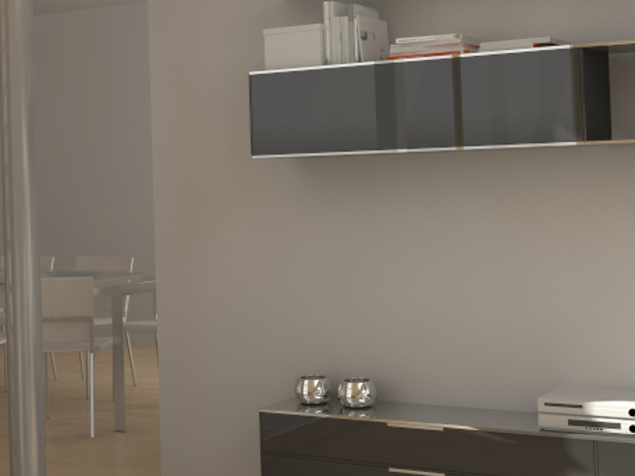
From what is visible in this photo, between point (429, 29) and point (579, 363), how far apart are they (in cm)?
125

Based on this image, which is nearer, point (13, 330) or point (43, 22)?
point (13, 330)

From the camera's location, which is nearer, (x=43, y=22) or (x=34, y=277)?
(x=34, y=277)

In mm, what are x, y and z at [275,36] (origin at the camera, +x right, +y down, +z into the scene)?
(-150, -713, 4341)

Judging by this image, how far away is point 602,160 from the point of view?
411cm

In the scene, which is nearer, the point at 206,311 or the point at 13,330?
the point at 13,330

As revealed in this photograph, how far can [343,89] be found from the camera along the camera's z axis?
4207 mm

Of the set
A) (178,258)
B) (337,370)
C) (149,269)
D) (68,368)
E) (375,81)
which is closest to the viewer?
(375,81)

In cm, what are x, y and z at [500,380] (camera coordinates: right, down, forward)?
(62, 48, 432)

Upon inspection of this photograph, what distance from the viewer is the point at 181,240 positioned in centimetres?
492

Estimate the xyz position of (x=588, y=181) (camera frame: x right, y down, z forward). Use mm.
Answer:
(891, -189, 4139)

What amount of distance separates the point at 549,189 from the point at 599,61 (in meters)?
0.48

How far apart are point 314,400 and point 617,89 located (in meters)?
1.51

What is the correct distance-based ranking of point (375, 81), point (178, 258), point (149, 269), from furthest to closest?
point (149, 269) > point (178, 258) > point (375, 81)

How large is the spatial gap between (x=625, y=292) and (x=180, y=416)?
185 centimetres

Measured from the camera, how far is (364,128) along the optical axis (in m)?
4.18

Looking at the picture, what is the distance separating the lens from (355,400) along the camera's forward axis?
4.38 m

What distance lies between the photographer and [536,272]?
4.24 metres

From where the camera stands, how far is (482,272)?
433 cm

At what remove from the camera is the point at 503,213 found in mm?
4281

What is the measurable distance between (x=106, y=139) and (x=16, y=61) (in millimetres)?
5726

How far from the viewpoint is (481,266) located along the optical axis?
433cm

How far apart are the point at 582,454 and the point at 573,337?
45 cm
